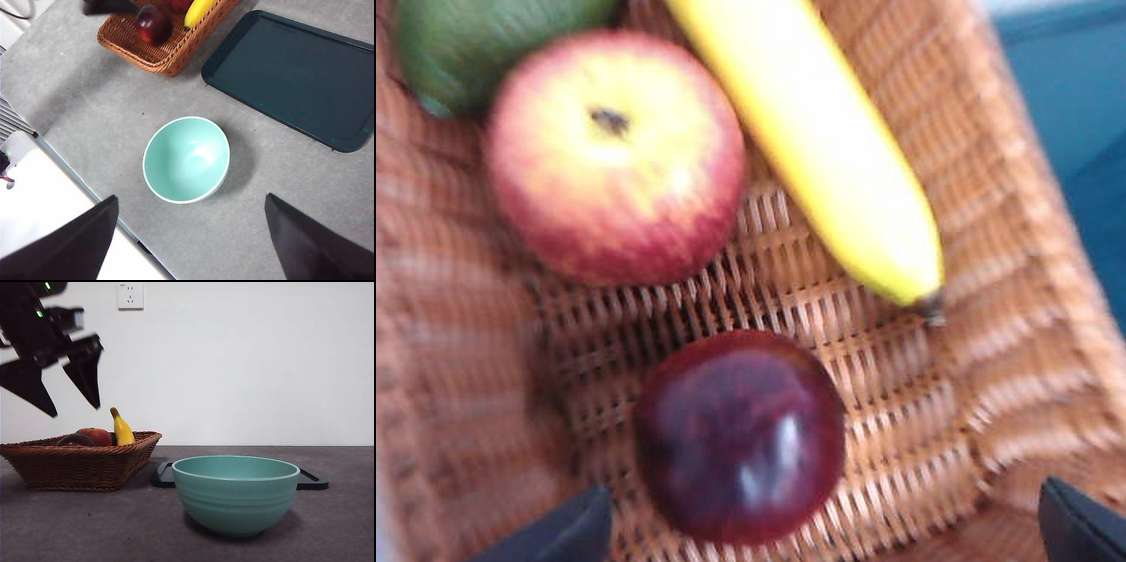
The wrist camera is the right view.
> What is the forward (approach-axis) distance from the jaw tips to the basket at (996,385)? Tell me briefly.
3.9 inches in the pointing direction.
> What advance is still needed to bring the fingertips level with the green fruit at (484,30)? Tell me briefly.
Around 4.0 inches forward.
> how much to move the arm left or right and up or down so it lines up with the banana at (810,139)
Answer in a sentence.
I'd say 0.3 inches to the left and 2.2 inches up.
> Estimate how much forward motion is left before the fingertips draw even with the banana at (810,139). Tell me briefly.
4.3 inches.
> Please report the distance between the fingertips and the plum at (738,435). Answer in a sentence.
That's about 2.0 inches.
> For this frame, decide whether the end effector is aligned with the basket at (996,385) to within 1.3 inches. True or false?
False.
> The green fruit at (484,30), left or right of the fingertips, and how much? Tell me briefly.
Just about 3.8 inches to the left.
